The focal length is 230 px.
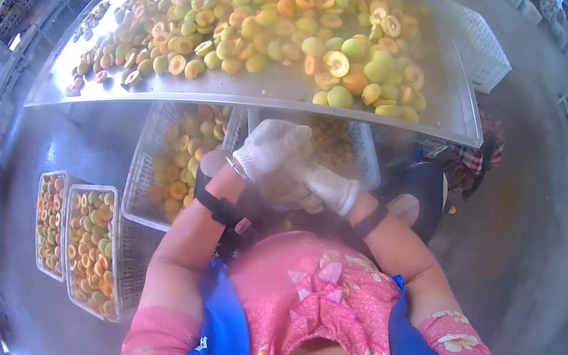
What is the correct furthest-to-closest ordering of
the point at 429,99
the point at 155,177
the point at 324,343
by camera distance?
the point at 155,177 → the point at 429,99 → the point at 324,343

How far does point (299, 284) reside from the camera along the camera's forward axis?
10.27 inches

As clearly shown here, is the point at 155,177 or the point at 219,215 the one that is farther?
the point at 155,177

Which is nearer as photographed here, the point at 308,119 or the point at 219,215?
the point at 219,215

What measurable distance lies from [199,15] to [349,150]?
0.701m

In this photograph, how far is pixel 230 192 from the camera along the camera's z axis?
1.186 feet

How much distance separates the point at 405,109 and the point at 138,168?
836 mm

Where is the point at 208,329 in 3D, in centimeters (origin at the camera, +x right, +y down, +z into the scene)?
(-7.9, 16.3, 19.8)

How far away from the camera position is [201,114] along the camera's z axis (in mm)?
835

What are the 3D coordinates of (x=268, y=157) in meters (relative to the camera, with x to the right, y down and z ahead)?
(-0.023, -0.031, 0.361)

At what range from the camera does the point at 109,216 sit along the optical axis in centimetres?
65.6

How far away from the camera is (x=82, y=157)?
1.018 meters

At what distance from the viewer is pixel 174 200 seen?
2.395 feet

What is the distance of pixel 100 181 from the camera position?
1.018 m

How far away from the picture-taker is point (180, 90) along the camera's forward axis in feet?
1.863

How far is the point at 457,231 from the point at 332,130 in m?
0.718

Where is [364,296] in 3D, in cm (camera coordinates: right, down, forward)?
(9.8, 14.5, 24.2)

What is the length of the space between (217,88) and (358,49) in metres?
0.381

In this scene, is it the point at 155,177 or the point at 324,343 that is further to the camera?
the point at 155,177

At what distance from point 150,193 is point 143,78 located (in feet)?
1.348

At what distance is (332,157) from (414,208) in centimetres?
41.3

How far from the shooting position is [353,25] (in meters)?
0.599

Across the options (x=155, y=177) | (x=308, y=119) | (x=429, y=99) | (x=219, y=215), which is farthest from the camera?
(x=308, y=119)
